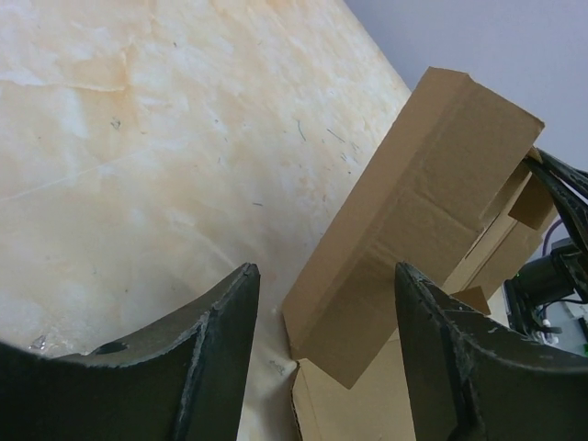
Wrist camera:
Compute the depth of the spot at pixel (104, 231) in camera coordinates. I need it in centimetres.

15.7

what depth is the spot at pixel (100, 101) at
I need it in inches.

7.3

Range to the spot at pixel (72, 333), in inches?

5.2

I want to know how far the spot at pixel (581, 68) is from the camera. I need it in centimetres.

63.9

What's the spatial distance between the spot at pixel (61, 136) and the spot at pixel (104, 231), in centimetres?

4.3

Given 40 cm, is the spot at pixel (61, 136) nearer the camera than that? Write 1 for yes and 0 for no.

1

